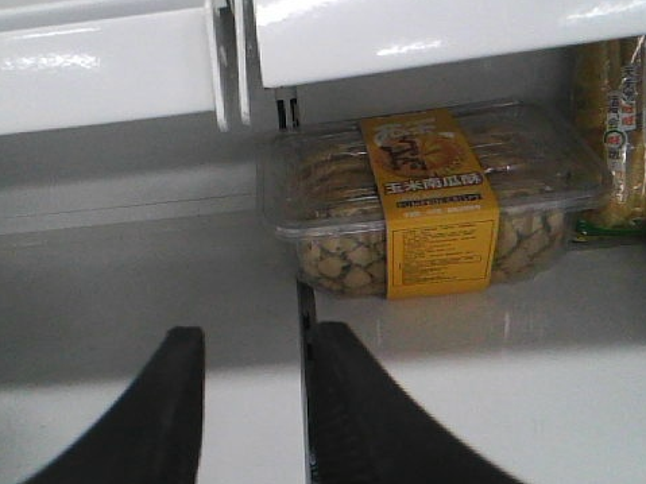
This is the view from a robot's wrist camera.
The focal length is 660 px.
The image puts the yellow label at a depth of 0.455 meters.
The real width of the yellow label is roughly 0.074 meters.
